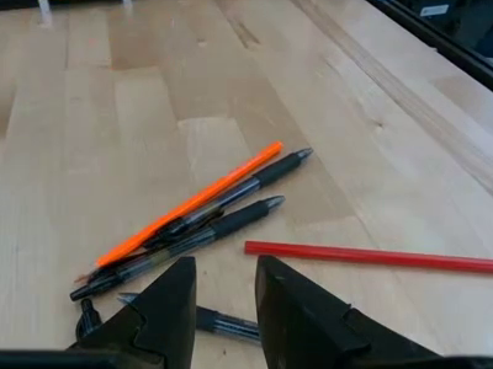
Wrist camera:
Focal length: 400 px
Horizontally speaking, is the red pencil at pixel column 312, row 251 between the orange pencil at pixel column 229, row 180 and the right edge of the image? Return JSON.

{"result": "yes"}

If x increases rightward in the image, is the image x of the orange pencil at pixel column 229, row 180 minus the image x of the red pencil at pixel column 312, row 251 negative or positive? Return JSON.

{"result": "negative"}

